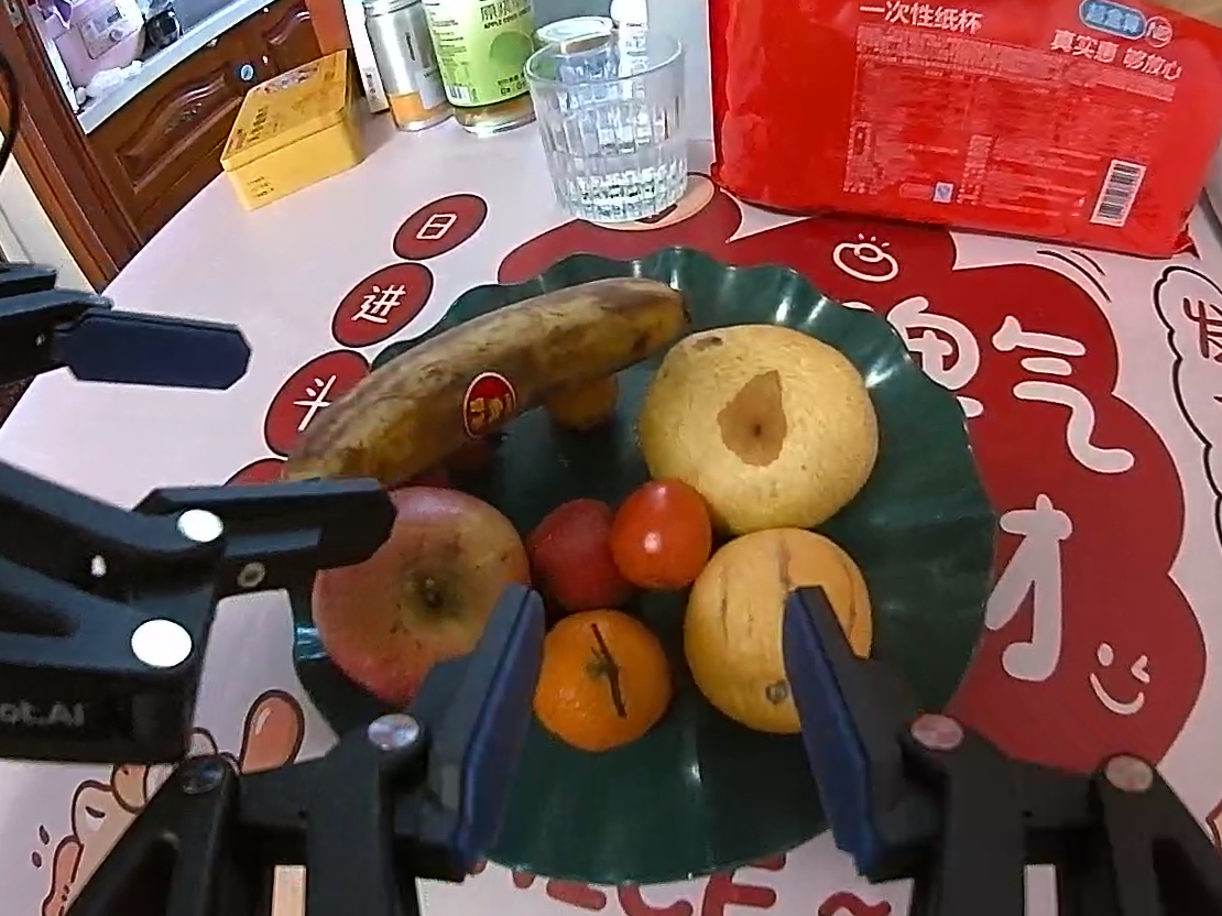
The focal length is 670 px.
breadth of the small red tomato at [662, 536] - 27 mm
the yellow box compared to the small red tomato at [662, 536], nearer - the small red tomato
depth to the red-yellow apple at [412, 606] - 162 mm
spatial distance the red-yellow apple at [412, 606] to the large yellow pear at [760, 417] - 111 mm
